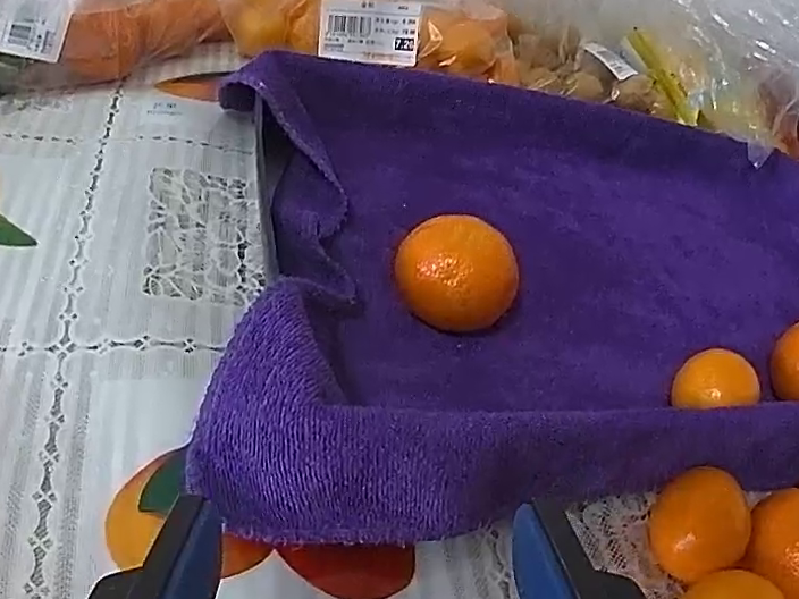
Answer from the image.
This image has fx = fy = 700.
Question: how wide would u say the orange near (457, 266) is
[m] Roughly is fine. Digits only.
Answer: 0.04

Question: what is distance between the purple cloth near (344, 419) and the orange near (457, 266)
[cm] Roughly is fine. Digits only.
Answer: 8

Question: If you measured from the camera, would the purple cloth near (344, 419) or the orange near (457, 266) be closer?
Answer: purple cloth

